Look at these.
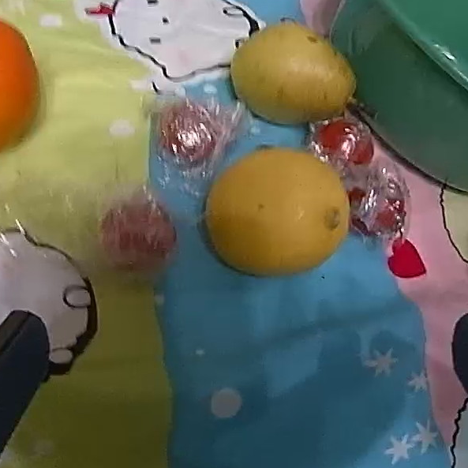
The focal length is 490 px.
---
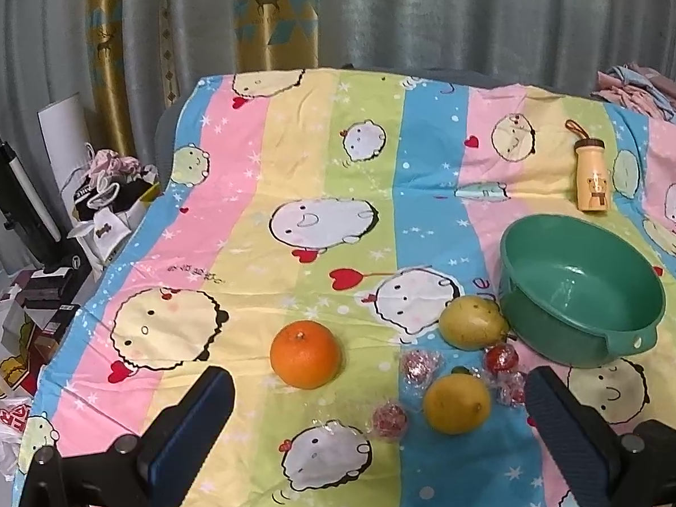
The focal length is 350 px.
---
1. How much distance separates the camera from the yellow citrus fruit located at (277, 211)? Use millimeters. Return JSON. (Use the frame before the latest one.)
{"result_mm": 174}
